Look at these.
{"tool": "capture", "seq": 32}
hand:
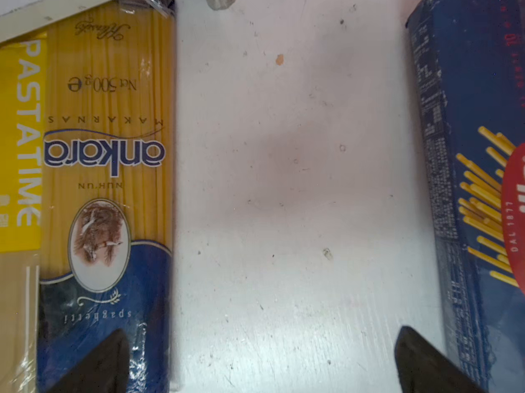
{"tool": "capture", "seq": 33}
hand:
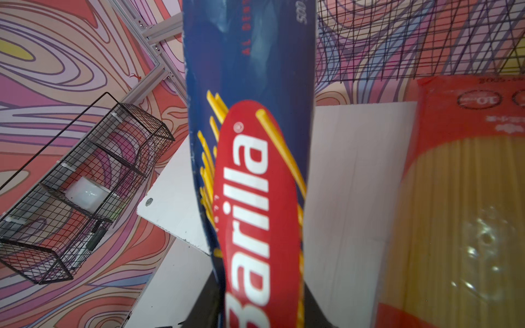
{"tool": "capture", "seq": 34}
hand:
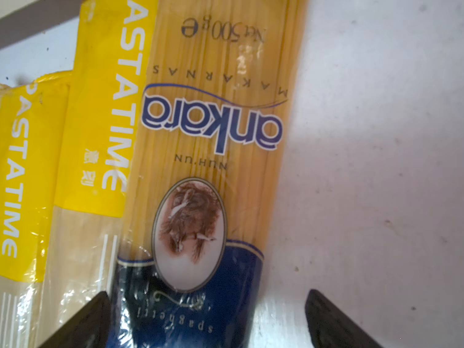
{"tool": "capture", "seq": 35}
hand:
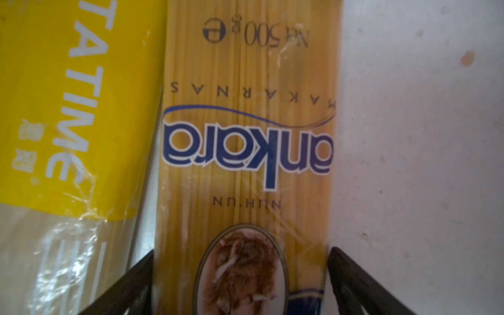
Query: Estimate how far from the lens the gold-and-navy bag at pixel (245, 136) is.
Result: 7.4cm
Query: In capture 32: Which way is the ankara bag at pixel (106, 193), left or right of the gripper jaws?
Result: left
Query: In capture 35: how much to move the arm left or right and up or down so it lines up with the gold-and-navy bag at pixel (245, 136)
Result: right 0.3cm and up 6.2cm
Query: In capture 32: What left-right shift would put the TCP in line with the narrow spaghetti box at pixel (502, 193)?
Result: right 13.5cm
